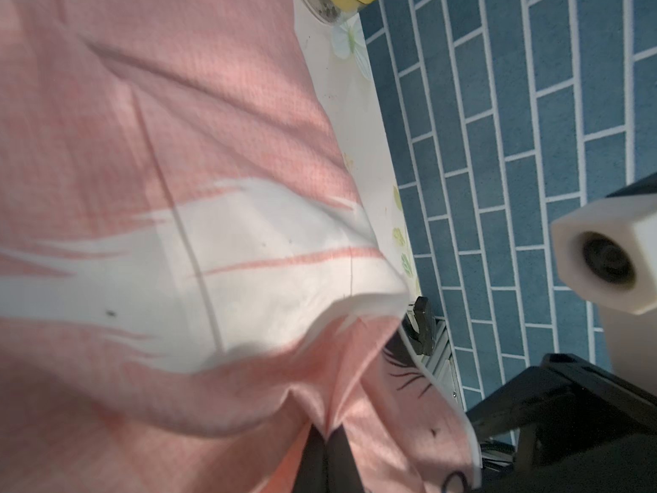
closer to camera (the point at 38,92 vs the point at 263,68): the point at 38,92
the point at 522,107 to the point at 38,92 dist: 19 inches
camera range to the point at 604,110: 13 inches
camera depth of the point at 522,107: 15 inches
